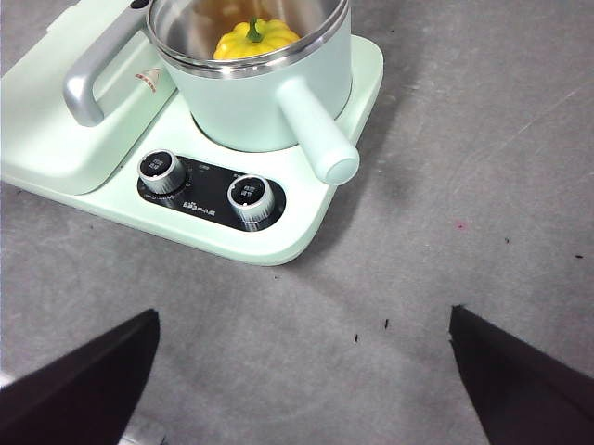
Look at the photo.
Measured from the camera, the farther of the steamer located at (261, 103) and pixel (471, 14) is pixel (471, 14).
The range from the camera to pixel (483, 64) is 457 mm.
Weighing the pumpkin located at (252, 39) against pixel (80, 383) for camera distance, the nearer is pixel (80, 383).
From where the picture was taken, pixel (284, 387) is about 312 mm away.
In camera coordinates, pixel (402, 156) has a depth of 409 mm.
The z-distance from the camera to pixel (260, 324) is 339 mm.
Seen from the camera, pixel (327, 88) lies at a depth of 332 mm.
